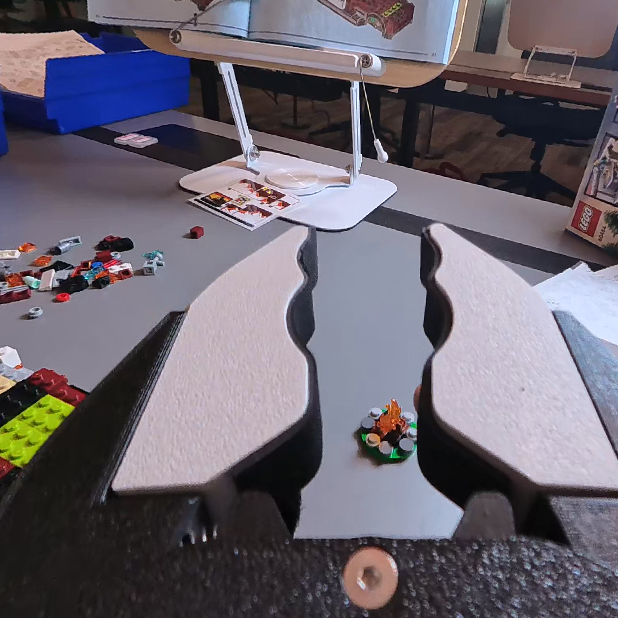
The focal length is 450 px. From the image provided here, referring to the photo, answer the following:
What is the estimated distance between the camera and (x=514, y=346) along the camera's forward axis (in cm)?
8.1

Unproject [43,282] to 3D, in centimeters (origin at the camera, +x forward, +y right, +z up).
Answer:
(36.5, -19.2, 2.4)

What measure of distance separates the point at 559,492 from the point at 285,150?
661 mm

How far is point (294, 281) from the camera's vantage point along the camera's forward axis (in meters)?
0.10

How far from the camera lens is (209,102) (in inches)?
82.31

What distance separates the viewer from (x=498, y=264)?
10.2 centimetres

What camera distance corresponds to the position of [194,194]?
518 millimetres

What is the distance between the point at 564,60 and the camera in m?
1.55

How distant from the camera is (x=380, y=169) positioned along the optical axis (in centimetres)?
60.6

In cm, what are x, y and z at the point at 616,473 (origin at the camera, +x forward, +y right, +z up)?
(6.2, 4.3, -2.3)

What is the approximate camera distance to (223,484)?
0.224 ft

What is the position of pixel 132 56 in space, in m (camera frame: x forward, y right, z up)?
(0.702, -0.269, 0.395)

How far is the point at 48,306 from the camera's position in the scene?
1.150ft
